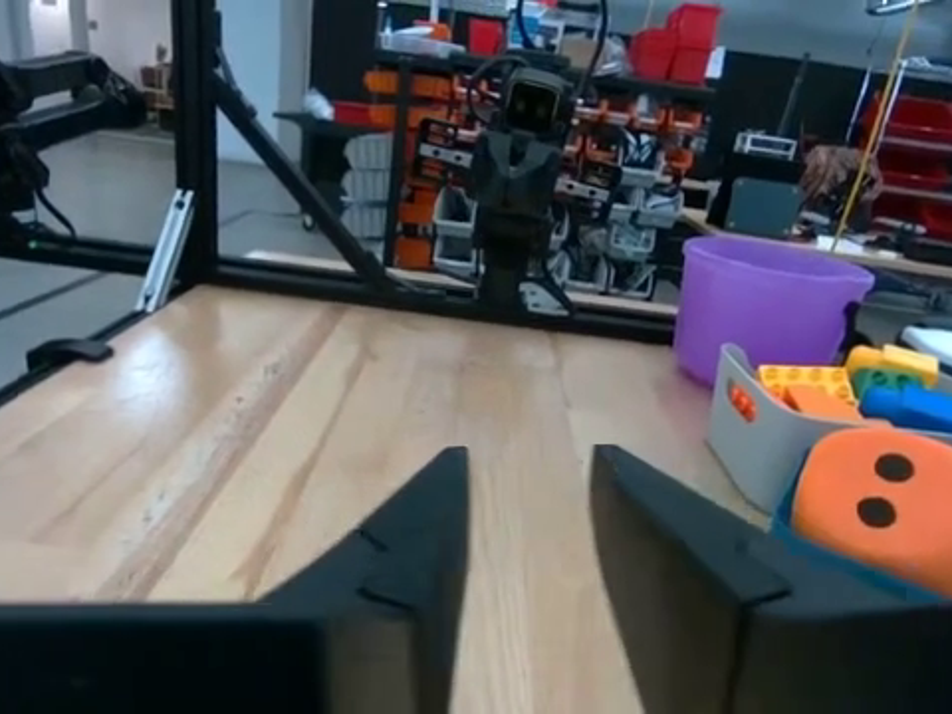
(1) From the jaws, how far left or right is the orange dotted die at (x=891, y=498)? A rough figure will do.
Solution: right 20 cm
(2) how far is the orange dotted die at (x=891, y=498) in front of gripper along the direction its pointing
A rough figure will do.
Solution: roughly 18 cm
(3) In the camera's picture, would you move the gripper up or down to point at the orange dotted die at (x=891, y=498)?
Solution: down
